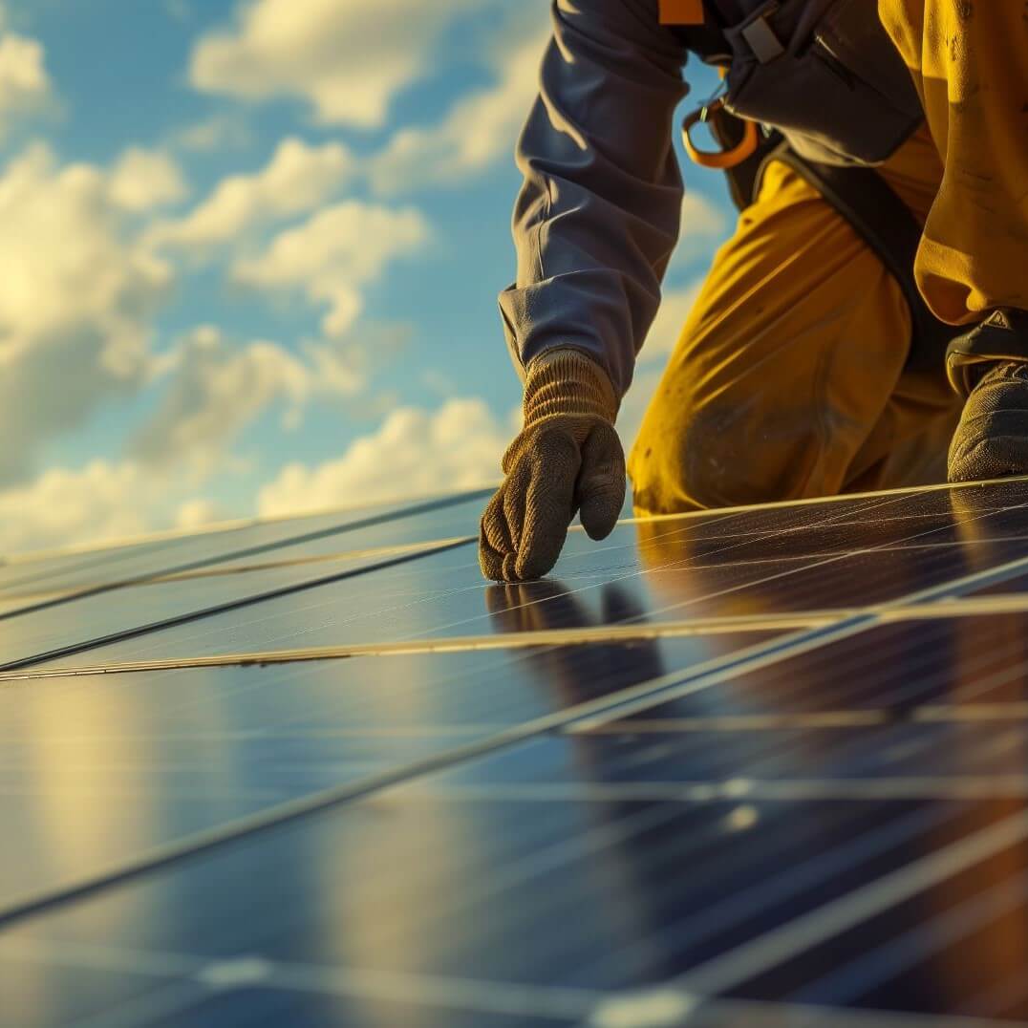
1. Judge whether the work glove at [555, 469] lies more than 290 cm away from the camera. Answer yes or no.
No.
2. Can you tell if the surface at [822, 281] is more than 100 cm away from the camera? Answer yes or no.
Yes.
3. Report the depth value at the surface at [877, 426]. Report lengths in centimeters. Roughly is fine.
Around 306 cm.
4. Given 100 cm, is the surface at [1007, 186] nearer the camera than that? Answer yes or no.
No.
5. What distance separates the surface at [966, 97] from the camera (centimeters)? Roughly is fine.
Around 239 cm.
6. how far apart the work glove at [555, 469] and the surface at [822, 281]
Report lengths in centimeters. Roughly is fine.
Around 87 cm.
